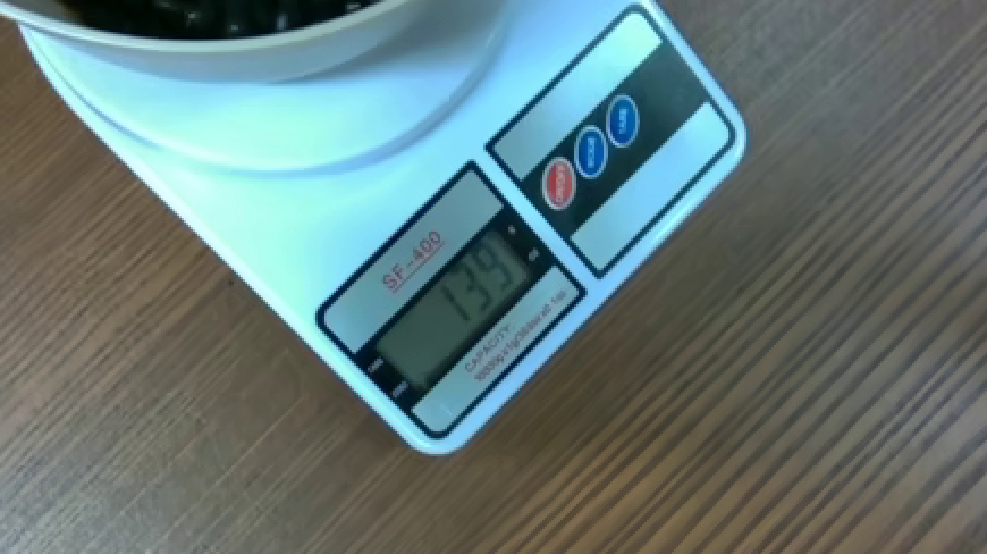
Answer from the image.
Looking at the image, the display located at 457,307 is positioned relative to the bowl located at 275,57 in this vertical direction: down.
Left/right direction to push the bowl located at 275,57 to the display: right.
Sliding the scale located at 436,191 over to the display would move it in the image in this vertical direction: down.
